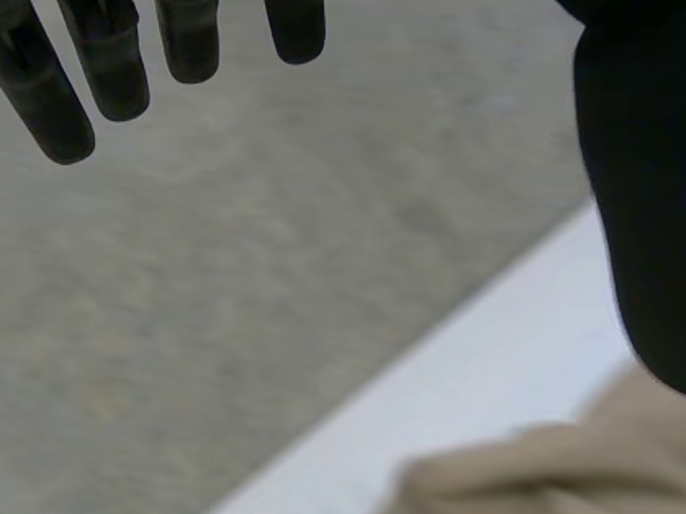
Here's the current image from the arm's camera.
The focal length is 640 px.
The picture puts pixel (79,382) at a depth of fifty-four centimetres.
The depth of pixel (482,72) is sixty-five centimetres.
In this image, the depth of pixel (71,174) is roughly fifty-three centimetres.
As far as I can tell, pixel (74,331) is fifty-four centimetres from the camera.
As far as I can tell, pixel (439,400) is fifty-eight centimetres from the camera.
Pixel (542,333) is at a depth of fifty-nine centimetres.
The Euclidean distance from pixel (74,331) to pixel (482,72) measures forty-five centimetres.
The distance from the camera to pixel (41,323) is fifty-three centimetres.
